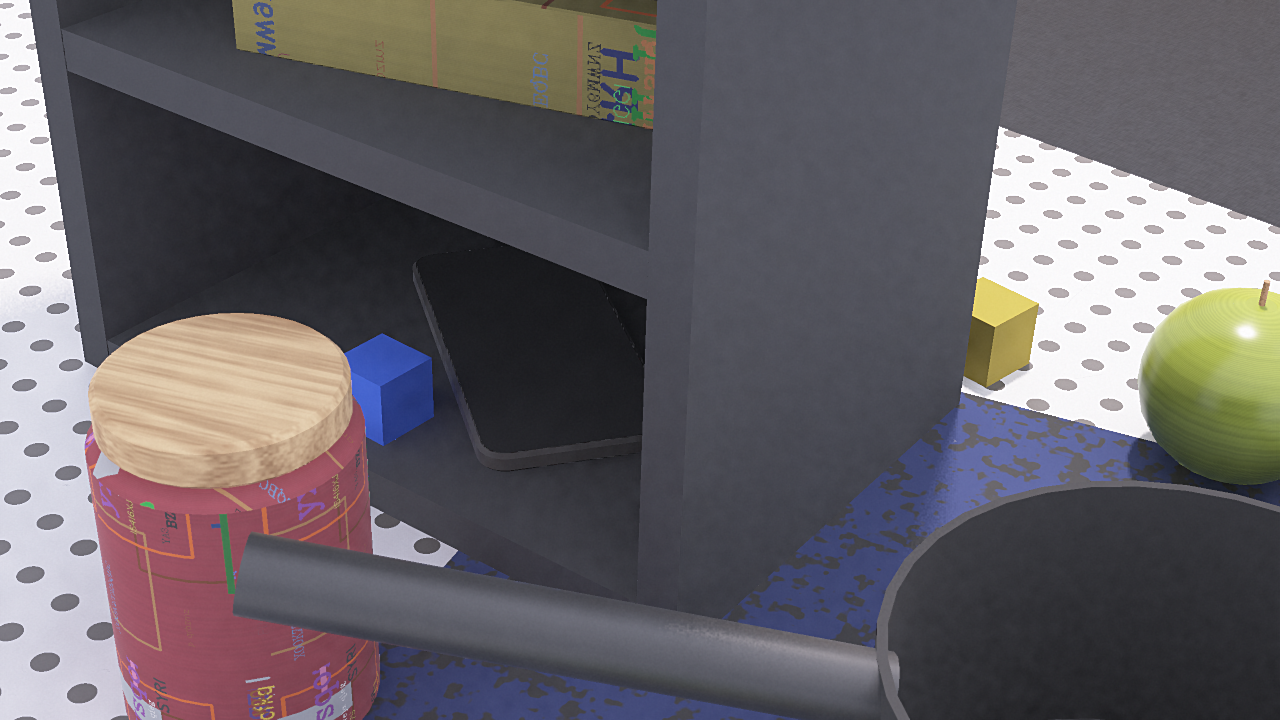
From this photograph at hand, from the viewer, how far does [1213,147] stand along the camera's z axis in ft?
9.565

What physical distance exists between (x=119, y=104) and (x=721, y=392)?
28.6 centimetres

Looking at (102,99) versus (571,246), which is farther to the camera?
(102,99)

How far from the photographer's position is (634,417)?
704 millimetres

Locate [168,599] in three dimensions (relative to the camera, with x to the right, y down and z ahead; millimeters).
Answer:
(-136, 69, 533)

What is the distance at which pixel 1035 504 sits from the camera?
551 millimetres

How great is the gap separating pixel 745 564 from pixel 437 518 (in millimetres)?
114

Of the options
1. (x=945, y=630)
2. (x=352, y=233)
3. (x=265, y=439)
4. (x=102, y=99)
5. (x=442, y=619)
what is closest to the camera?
(x=442, y=619)

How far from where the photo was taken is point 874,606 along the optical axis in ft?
2.139

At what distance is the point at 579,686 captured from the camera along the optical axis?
61.3 centimetres

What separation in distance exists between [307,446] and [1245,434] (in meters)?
0.354

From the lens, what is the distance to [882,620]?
1.636ft

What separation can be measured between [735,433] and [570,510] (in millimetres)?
90

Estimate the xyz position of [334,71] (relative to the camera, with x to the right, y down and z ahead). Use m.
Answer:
(-0.109, -0.103, 0.659)

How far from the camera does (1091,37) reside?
10.795 ft

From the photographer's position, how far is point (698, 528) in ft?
1.985

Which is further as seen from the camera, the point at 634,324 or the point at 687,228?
the point at 634,324
